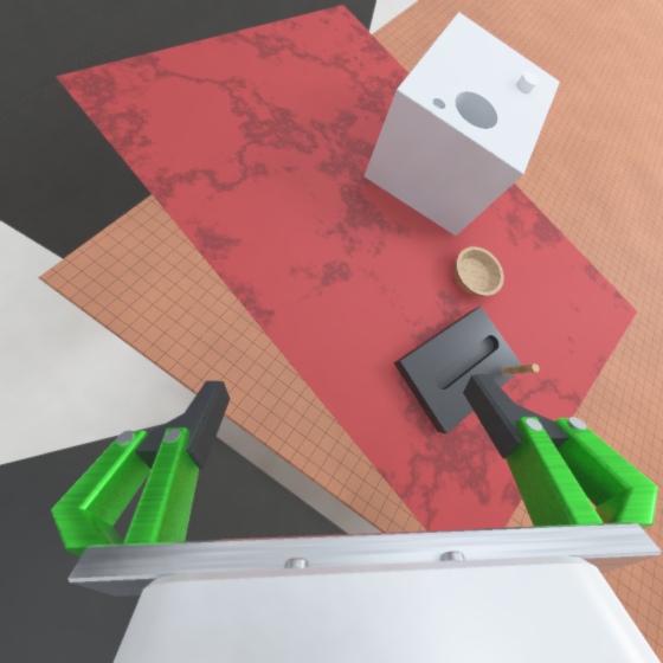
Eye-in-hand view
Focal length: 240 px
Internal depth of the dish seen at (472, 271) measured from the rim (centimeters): 0.9 cm
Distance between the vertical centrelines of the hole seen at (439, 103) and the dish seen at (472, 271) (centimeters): 12.0 cm
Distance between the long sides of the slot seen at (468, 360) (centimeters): 1.4 cm
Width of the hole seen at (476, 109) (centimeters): 3.7 cm
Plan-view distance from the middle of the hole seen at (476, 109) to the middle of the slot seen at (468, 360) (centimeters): 18.5 cm
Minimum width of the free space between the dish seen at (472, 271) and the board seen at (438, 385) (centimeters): 1.1 cm
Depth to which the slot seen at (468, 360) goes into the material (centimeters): 0.6 cm
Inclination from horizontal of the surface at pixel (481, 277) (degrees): 0 degrees
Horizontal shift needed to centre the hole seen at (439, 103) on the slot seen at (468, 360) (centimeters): 18.7 cm
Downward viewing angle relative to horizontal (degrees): 72 degrees
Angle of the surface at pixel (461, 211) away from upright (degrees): 0 degrees
